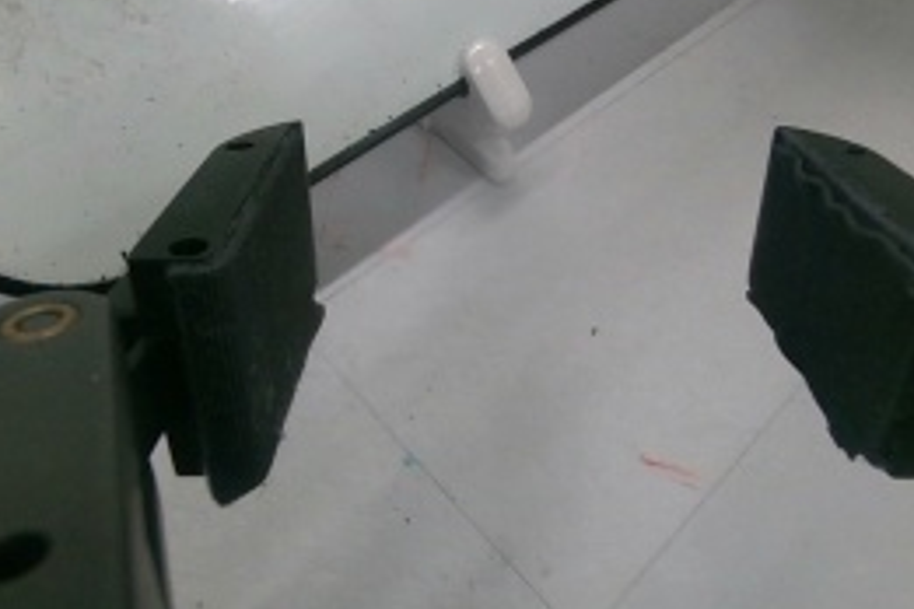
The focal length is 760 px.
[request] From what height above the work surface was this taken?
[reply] approx. 16.0 cm
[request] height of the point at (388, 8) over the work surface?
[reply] approx. 4.6 cm
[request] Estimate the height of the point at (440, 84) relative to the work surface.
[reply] approx. 3.3 cm
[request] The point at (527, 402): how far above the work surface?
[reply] approx. 0.0 cm
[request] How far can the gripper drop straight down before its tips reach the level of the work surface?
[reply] approx. 7.4 cm
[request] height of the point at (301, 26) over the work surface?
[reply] approx. 4.9 cm
